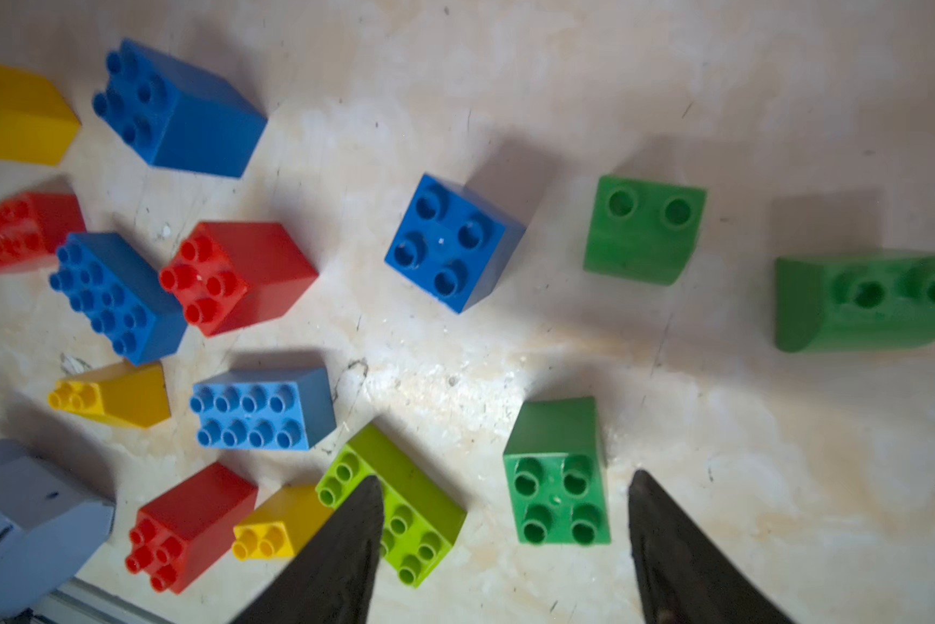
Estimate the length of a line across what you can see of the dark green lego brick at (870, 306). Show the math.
Physical span: about 2.8 cm
Edges: (869, 253), (871, 349)
Span in pixels = sqrt((871 - 869)^2 + (349 - 253)^2) = 96 px
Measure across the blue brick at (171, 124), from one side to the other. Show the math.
Physical span: about 4.4 cm
Edges: (155, 165), (196, 66)
Span in pixels = sqrt((196 - 155)^2 + (165 - 66)^2) = 107 px
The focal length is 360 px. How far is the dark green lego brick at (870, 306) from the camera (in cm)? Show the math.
Distance from the camera = focal length * physical span / span in pixels = 360 * 2.8 / 96 = 10.5 cm
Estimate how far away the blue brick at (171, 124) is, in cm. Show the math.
Distance from the camera = focal length * physical span / span in pixels = 360 * 4.4 / 107 = 14.8 cm
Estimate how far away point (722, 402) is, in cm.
14.0
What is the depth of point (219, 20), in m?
0.168
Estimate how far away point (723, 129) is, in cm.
12.7
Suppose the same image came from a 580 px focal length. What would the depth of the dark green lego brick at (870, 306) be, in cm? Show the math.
Distance from the camera = focal length * physical span / span in pixels = 580 * 2.8 / 96 = 16.9 cm
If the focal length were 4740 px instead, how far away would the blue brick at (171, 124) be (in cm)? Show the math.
Distance from the camera = focal length * physical span / span in pixels = 4740 * 4.4 / 107 = 194.9 cm
